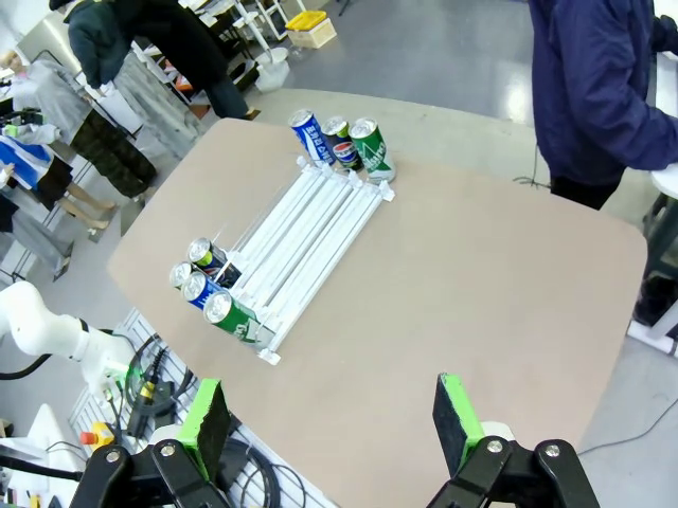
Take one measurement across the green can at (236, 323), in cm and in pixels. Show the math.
True size: about 4.8 cm
Endpoints: (230, 334), (246, 307)
Size in the image = sqrt((246 - 230)^2 + (334 - 307)^2) = 31 px
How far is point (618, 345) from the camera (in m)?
0.438
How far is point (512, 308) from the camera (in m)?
0.530
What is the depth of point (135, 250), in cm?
97.1
